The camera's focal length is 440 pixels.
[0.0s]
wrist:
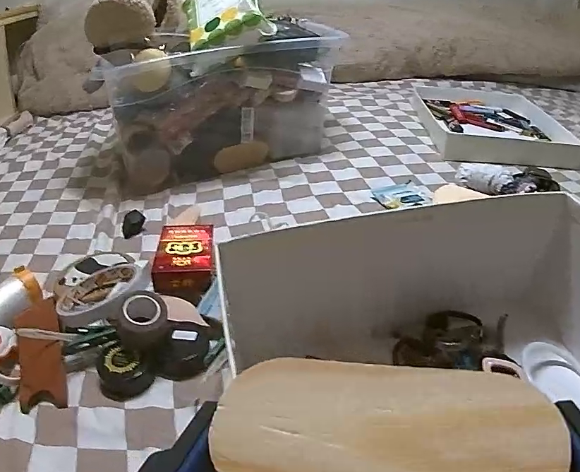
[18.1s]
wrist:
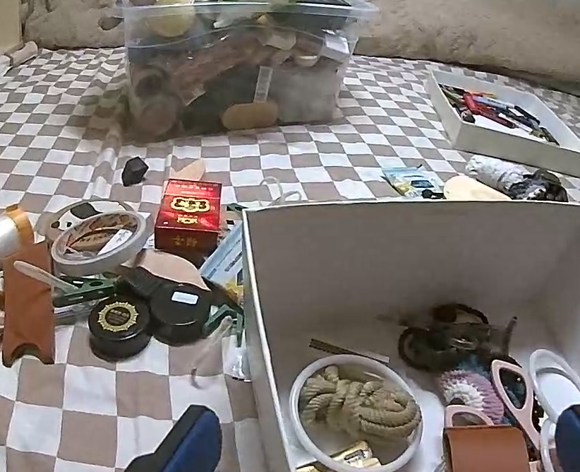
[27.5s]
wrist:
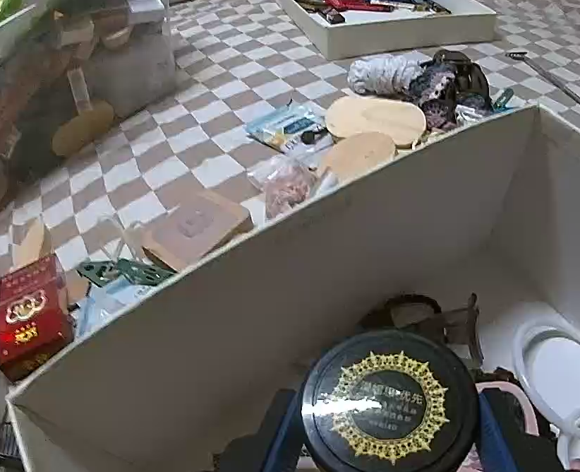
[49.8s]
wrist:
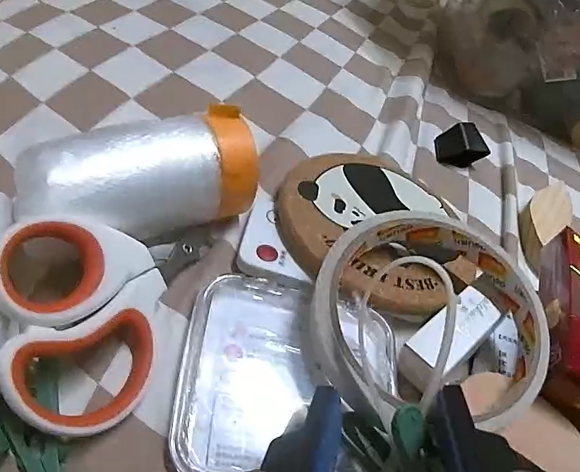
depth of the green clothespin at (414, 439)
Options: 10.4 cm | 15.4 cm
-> 10.4 cm
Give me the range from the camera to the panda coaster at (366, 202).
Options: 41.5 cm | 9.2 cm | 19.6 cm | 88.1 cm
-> 19.6 cm
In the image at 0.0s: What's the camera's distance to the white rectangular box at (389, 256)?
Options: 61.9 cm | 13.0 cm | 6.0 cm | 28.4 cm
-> 28.4 cm
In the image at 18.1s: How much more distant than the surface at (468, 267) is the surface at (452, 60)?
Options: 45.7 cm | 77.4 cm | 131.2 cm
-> 77.4 cm
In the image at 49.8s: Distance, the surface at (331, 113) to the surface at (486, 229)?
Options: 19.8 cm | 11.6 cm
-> 11.6 cm
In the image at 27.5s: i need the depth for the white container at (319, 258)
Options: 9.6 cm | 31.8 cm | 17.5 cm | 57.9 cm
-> 17.5 cm
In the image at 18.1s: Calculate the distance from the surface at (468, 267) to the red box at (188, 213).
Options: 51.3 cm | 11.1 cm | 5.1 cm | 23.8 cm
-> 23.8 cm
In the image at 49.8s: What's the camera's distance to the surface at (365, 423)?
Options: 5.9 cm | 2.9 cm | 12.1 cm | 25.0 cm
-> 12.1 cm
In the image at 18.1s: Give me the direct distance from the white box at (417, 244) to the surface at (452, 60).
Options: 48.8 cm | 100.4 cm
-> 100.4 cm
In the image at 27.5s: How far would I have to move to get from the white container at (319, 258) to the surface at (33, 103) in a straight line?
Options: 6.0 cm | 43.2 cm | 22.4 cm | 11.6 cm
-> 43.2 cm
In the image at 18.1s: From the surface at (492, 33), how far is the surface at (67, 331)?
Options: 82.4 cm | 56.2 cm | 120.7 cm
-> 120.7 cm
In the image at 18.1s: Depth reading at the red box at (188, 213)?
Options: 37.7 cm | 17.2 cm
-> 37.7 cm
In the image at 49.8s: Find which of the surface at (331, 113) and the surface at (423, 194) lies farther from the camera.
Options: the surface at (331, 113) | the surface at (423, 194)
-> the surface at (331, 113)
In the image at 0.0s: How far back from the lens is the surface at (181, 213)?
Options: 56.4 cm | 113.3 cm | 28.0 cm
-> 56.4 cm
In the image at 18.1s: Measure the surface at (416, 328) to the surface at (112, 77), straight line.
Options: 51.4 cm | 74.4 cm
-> 74.4 cm
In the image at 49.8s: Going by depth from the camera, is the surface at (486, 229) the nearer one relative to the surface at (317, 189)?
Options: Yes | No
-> No
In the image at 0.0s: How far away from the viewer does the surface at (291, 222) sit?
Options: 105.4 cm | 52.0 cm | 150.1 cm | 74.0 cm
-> 52.0 cm
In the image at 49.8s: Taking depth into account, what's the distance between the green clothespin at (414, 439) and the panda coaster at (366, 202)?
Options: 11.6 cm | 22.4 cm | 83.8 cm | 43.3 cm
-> 11.6 cm
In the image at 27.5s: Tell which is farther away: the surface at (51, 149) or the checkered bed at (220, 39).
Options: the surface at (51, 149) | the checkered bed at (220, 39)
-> the checkered bed at (220, 39)
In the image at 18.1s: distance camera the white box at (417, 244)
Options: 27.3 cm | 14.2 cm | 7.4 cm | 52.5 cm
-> 27.3 cm
